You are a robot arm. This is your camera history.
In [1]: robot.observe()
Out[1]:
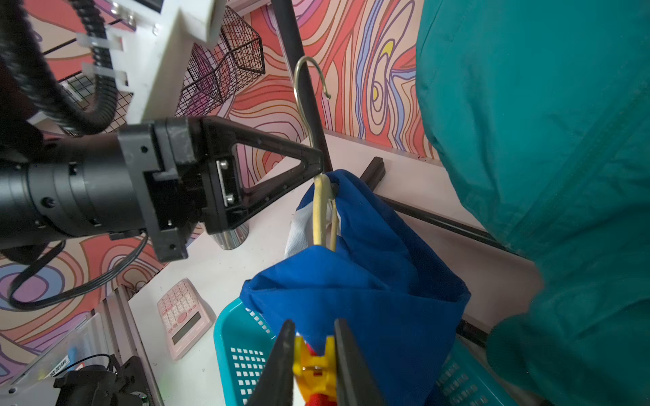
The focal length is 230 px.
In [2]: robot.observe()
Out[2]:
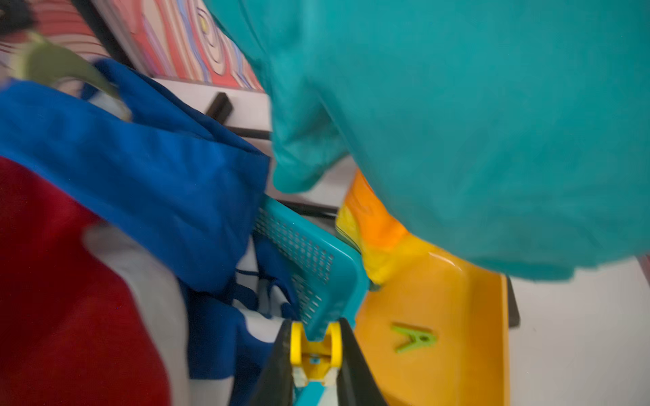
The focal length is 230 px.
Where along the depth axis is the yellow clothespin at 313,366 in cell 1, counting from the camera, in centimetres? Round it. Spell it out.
eight centimetres

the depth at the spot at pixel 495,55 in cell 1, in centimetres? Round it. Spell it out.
seventeen centimetres

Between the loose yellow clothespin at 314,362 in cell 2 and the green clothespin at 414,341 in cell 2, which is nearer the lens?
the loose yellow clothespin

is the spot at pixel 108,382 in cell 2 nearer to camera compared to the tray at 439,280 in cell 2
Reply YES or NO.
YES

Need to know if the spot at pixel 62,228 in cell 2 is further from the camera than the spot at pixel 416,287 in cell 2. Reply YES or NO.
NO

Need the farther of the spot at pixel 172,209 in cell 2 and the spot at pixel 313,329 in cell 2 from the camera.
the spot at pixel 313,329 in cell 2

